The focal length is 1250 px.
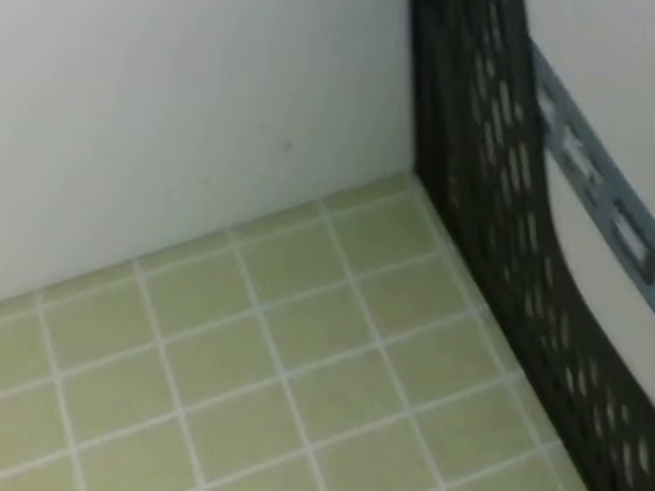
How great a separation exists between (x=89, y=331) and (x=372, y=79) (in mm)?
191

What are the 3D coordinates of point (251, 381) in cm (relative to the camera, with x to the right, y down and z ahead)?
(-3.7, 6.6, 62.1)

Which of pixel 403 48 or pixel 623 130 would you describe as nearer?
pixel 623 130

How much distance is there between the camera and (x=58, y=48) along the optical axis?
546mm

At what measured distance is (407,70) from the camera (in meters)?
0.635

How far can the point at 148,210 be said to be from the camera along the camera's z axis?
2.136 feet

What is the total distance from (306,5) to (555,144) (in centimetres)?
16.4

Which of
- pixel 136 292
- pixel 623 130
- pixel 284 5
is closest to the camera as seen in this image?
pixel 623 130

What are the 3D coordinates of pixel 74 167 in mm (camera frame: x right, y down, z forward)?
(-119, -37, 609)

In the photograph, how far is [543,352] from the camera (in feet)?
1.885

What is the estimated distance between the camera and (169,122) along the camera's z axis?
0.605 meters

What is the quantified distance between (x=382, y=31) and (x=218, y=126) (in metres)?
0.093

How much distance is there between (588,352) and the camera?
20.28 inches

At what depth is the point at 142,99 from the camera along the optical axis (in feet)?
1.929

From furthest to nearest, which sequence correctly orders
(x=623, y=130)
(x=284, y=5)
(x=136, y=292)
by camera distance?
(x=136, y=292) → (x=284, y=5) → (x=623, y=130)

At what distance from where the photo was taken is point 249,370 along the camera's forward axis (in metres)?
0.624

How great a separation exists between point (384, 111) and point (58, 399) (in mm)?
216

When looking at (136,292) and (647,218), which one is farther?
(136,292)

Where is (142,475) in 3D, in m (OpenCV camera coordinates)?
(-0.084, 0.105, 0.594)

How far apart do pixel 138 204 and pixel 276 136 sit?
0.077 m

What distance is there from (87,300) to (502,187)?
0.766 feet

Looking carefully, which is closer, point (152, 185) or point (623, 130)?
point (623, 130)

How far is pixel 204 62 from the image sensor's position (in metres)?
0.582
